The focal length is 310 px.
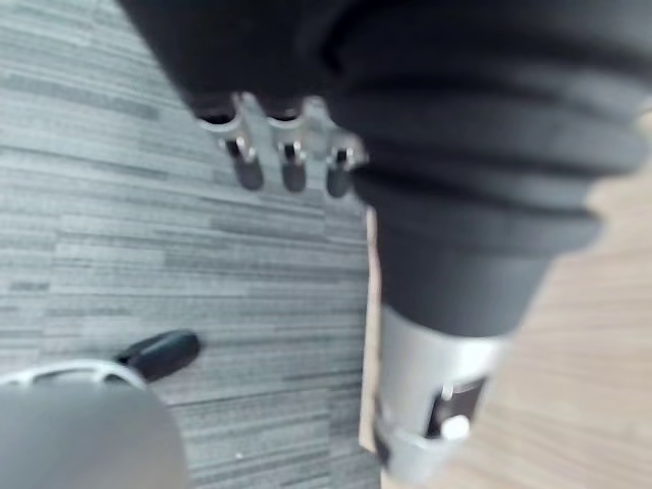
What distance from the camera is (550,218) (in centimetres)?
4.8

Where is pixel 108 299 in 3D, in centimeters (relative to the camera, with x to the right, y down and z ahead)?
(-37.2, 7.7, 51.2)

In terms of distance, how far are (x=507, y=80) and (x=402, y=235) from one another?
0.03 meters

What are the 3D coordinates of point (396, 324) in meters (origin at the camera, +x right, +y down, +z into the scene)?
(0.014, 0.016, 0.069)

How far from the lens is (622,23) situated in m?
0.04

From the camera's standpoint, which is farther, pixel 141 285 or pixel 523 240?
pixel 141 285

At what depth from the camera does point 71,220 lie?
511 mm

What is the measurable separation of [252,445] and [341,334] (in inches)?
10.58

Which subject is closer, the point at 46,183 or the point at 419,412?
the point at 419,412

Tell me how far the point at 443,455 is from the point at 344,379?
609 millimetres

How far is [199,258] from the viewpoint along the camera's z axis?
58.8 cm

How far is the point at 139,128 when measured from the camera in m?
0.58

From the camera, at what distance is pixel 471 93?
4.0cm

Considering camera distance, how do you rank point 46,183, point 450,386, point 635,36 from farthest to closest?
1. point 46,183
2. point 450,386
3. point 635,36

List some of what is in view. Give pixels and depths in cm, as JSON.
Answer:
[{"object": "dark ribbed cover", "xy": [479, 123], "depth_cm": 4.2}]

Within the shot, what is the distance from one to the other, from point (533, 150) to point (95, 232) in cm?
64.4

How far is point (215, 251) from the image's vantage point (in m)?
0.60

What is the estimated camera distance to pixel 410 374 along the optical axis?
7.2 centimetres
